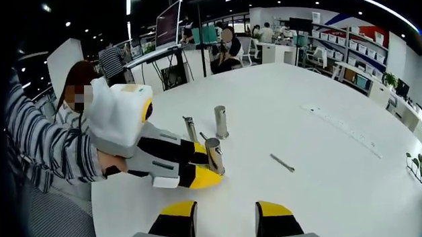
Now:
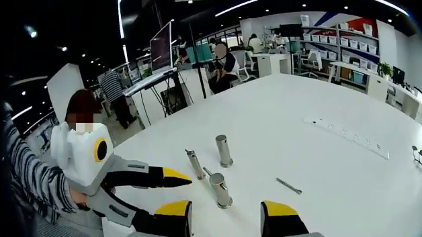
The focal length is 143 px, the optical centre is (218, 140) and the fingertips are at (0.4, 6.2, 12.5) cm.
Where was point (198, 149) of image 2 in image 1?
[195, 120]
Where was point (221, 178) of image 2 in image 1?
[217, 143]
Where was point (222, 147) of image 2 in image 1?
[220, 118]
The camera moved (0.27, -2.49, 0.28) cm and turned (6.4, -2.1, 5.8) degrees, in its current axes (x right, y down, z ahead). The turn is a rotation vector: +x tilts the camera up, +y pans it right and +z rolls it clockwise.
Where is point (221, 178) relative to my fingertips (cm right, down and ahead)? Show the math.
In image 1: (217, 143)
Lens distortion: too large to triangulate
Estimated depth ~ 17.6 cm
Right of the camera ~ 0.4 cm
Down from the camera ~ 4.9 cm
Offset = (right, down, depth) - fingertips = (0.4, 4.9, 17.6) - (0.4, 6.2, 12.5) = (0.0, -1.3, 5.1) cm
Between the fingers? no
